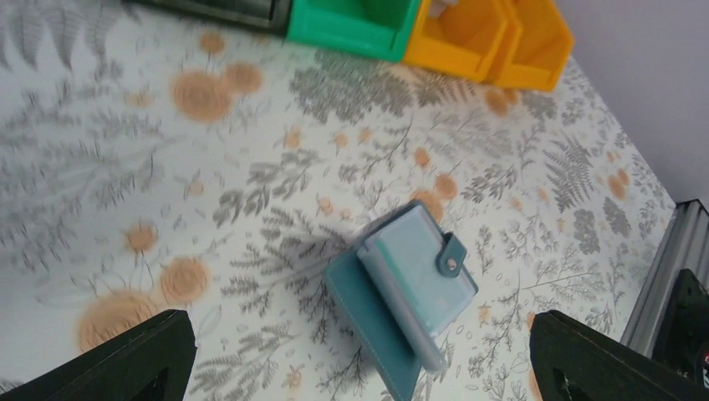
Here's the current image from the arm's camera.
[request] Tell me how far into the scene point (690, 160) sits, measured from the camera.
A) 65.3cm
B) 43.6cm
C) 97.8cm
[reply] A
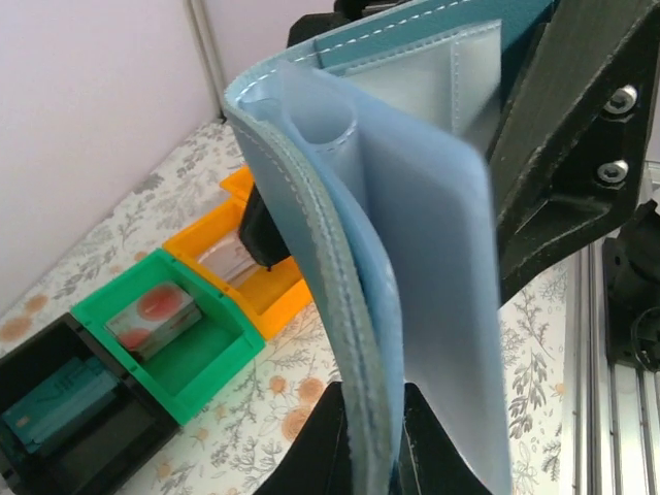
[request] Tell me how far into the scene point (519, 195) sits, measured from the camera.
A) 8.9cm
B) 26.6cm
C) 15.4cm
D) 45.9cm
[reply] A
